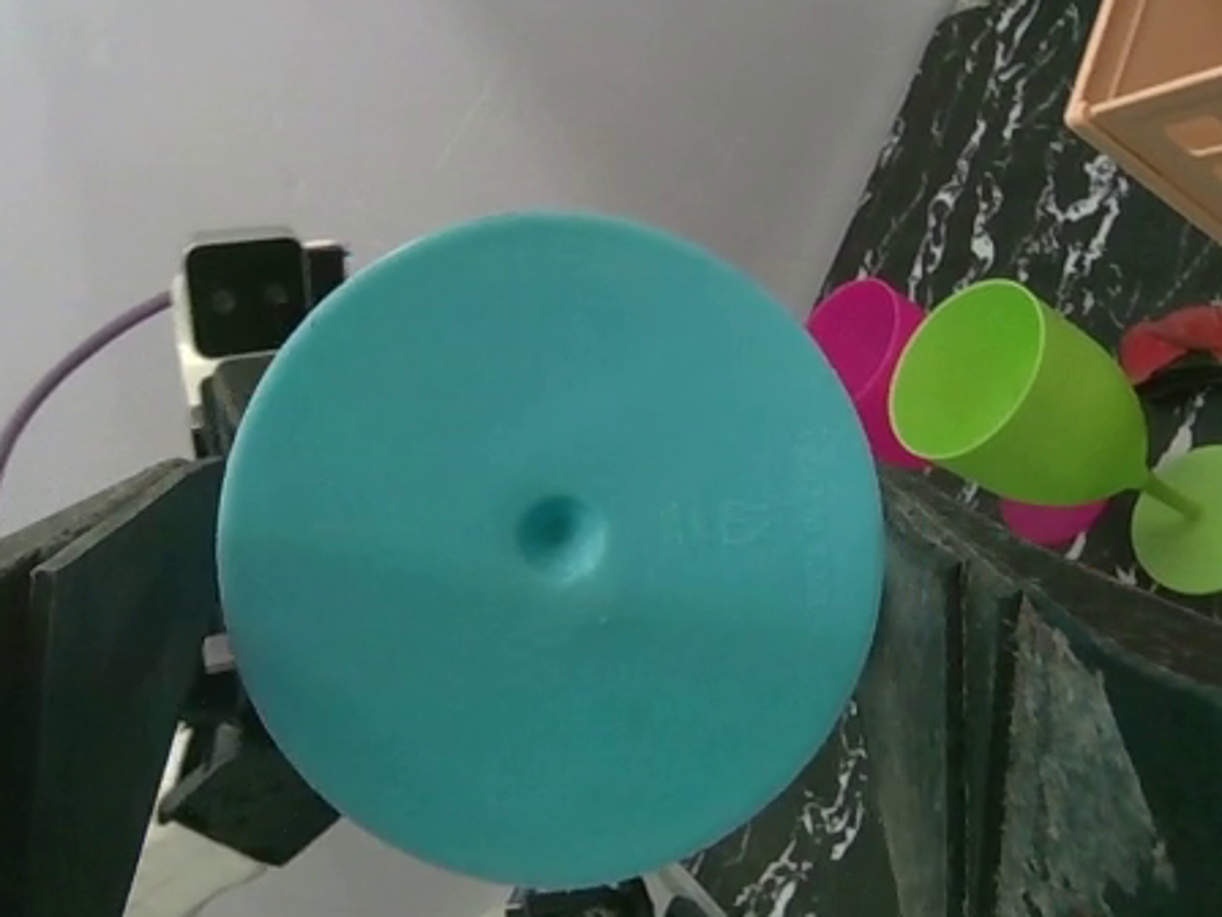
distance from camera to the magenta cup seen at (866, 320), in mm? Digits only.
554
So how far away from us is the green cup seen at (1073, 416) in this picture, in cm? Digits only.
41.8
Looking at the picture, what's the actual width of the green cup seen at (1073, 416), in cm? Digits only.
7.5
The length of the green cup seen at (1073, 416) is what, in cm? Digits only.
10.8
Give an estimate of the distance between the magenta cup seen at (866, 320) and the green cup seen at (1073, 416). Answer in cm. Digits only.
14.9
